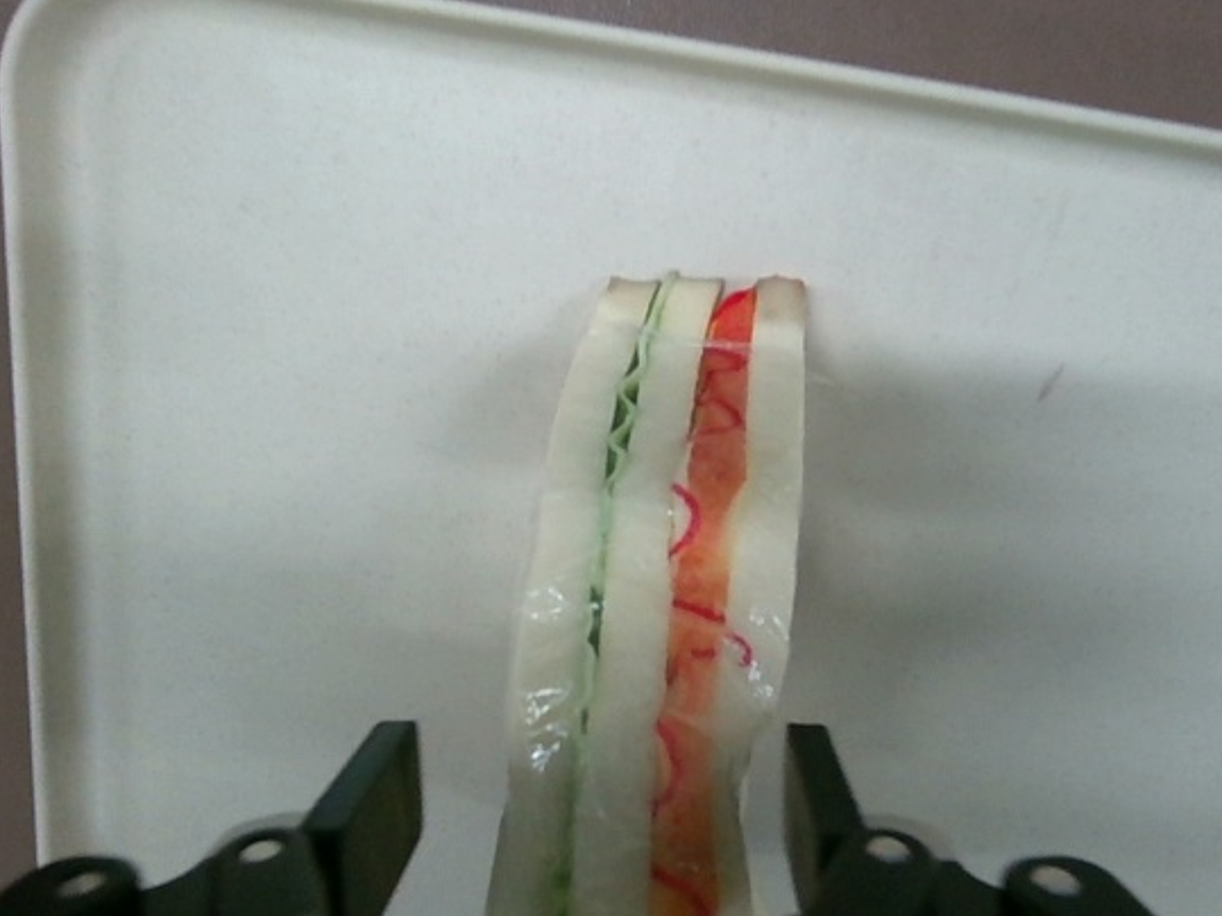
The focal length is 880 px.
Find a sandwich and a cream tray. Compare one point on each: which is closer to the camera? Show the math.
Sandwich: pixel (667, 645), depth ~ 15.0 cm
Cream tray: pixel (282, 259), depth ~ 20.4 cm
Depths: 15.0 < 20.4
Closer: sandwich
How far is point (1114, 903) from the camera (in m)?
0.10
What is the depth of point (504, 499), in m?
0.22
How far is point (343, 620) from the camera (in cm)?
22.9
